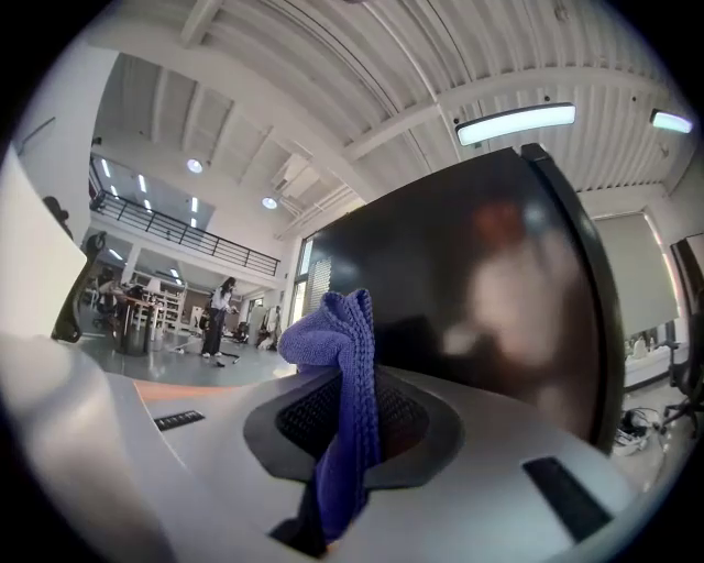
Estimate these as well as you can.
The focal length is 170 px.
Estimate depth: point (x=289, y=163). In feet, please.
12.8

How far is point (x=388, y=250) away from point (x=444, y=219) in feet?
0.2

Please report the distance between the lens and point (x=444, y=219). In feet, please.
0.5

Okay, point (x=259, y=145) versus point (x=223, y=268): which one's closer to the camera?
point (x=259, y=145)

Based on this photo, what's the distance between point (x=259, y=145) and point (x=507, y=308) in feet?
21.7

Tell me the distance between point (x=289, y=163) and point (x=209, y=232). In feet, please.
11.9

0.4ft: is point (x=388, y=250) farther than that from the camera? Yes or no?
yes

